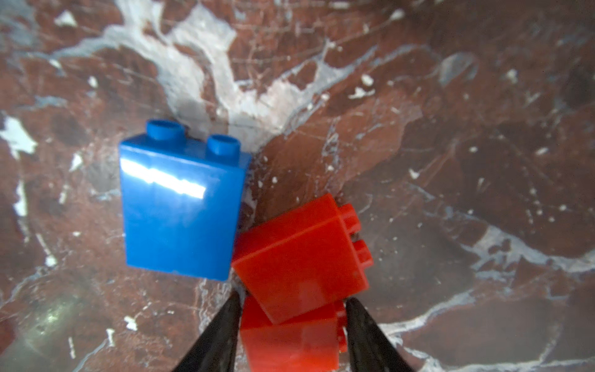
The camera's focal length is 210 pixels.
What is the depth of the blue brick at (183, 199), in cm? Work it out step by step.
Physical span ≈ 3.1 cm
Opposite edges: (121, 188), (239, 210)
Span in pixels = sqrt((239 - 121)^2 + (210 - 188)^2) = 120 px
Distance = focal length * physical span / span in pixels = 210 * 3.1 / 120 = 5.4 cm
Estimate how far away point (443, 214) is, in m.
0.083
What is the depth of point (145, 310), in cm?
9.5
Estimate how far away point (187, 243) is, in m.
0.063
